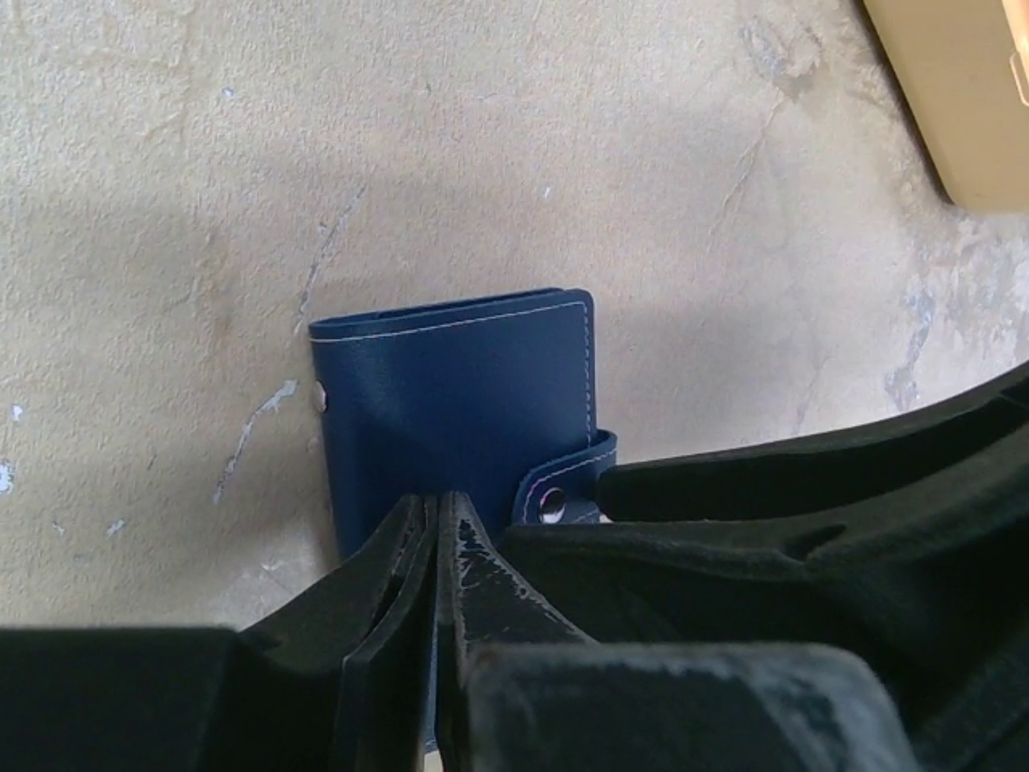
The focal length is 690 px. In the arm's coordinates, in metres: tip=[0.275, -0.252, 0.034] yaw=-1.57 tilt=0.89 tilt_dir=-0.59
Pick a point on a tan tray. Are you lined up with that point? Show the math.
Tan tray: pixel (1015, 68)
Spot straight below the gripper: (384, 484)
Error right in the picture ≈ 0.213 m
Error up in the picture ≈ 0.124 m
Picture right, in the arm's axes = (cos(yaw), sin(yaw)) = (cos(-1.57), sin(-1.57)) = (0.001, -1.000)
Picture up, in the arm's axes = (-sin(yaw), cos(yaw)) = (1.000, 0.001)
Move = error right * picture right + error up * picture up = 0.213 * (0.001, -1.000) + 0.124 * (1.000, 0.001) = (0.124, -0.213) m
New position = tip + move = (0.275, -0.252) + (0.124, -0.213) = (0.399, -0.465) m
Length of the move = sqrt(0.124^2 + (-0.213)^2) = 0.246 m
Lined up (within 0.02 m)? 0.246 >= 0.02, so no
